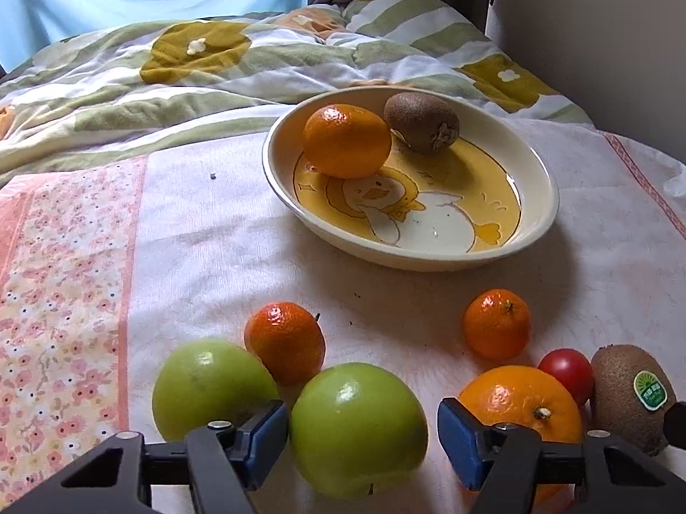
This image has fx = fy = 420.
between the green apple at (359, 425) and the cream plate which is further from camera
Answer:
cream plate
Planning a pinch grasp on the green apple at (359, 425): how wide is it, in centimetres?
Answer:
4.5
